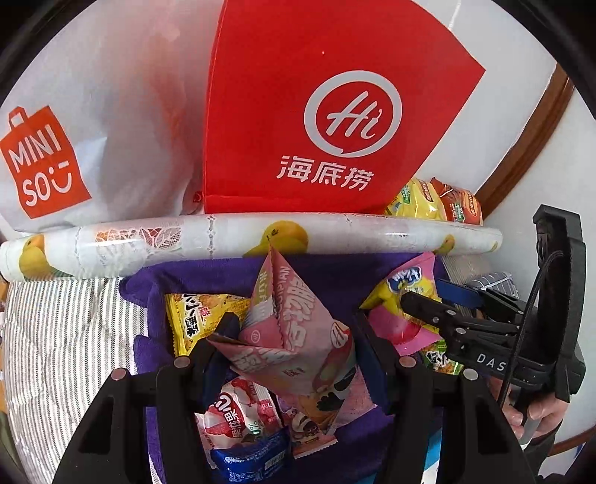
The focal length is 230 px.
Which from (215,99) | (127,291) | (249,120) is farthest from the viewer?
(127,291)

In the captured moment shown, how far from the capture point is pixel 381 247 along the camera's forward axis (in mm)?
233

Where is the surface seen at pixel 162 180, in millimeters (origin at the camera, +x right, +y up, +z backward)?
(-116, 69, -168)

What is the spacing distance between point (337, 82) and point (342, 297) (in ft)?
0.654

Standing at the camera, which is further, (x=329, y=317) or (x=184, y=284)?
(x=184, y=284)

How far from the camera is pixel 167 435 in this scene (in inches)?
1.58

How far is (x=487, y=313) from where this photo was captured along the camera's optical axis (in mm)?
155

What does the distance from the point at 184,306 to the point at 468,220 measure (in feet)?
1.763

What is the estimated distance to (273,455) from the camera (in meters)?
0.117

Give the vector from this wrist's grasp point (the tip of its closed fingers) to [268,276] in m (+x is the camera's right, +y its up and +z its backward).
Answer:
(-0.012, 0.027, 0.026)

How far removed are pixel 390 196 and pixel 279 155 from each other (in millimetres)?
146

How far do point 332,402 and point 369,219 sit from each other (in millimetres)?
176

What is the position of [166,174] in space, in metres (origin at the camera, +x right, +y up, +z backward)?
(-0.113, 0.075, -0.170)

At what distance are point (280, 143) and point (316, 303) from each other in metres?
0.132

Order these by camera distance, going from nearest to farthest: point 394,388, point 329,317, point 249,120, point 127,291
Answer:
1. point 394,388
2. point 329,317
3. point 249,120
4. point 127,291

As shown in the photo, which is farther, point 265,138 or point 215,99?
point 265,138

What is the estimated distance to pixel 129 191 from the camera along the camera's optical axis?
0.467ft

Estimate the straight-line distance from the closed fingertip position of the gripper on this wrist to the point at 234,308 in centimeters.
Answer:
4.1

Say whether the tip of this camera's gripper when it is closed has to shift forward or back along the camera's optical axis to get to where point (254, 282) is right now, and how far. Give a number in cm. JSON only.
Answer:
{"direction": "forward", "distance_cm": 7.0}

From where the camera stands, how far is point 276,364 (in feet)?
0.275

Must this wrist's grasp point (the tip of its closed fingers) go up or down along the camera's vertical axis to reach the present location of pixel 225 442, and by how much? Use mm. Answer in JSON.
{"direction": "down", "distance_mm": 98}

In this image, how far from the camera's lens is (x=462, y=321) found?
0.120 m

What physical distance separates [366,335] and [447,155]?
1.500ft

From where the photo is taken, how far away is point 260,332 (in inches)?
3.58

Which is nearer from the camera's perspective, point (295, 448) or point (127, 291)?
point (295, 448)

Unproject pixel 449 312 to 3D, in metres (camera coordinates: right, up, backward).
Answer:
(0.109, -0.038, -0.132)

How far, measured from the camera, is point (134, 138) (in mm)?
115
